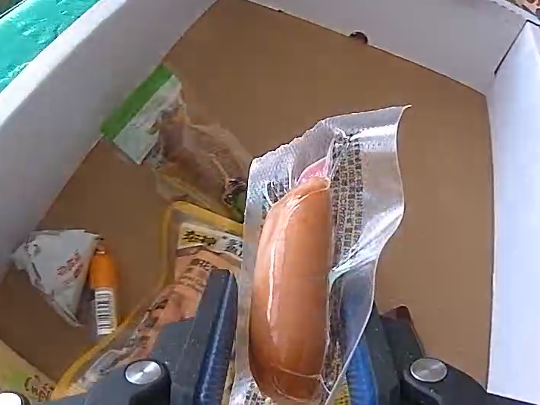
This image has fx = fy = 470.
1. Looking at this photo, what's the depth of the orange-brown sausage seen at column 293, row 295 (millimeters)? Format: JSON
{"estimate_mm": 105}
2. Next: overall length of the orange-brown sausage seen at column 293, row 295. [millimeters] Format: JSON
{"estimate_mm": 52}
